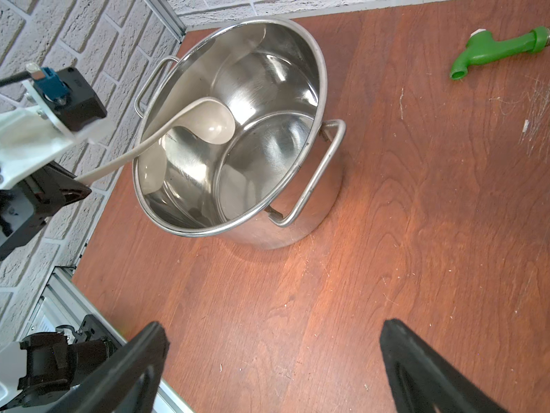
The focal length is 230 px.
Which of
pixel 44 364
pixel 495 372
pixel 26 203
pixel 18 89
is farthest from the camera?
pixel 18 89

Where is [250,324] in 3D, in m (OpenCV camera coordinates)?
(-0.038, 0.168, 0.358)

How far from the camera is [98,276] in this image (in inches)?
20.69

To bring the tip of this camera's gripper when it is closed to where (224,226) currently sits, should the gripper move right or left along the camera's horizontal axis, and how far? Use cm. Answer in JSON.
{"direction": "left", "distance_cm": 5.4}

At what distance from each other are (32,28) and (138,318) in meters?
0.594

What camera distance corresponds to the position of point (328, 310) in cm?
31.9

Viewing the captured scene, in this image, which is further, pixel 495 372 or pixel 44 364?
pixel 44 364

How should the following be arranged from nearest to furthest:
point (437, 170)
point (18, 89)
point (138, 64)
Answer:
1. point (437, 170)
2. point (18, 89)
3. point (138, 64)

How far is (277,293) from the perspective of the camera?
354 millimetres

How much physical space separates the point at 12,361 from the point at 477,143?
68.8cm

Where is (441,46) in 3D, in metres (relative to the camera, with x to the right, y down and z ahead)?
(0.261, -0.233, 0.357)

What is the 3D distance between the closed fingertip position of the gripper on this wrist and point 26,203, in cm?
24.8

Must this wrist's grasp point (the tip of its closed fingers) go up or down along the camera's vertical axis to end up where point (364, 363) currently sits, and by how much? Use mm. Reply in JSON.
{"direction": "down", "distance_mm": 131}

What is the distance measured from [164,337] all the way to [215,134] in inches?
13.48

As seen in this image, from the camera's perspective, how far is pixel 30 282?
0.596 m

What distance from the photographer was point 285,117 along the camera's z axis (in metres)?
0.404

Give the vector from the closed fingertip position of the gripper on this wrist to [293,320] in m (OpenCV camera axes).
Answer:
(0.025, 0.103, 0.238)

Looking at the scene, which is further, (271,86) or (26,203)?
(271,86)

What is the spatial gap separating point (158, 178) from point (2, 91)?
0.432 meters

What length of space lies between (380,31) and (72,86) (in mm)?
463

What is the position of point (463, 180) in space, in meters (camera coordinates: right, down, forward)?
(0.243, -0.032, 0.297)

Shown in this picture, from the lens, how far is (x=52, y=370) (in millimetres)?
350

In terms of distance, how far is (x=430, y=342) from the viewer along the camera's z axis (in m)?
0.267

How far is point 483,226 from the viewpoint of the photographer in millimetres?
276

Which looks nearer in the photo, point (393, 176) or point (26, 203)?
point (26, 203)

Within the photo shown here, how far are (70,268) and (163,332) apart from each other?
2.324 ft

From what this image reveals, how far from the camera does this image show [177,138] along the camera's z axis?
384 millimetres
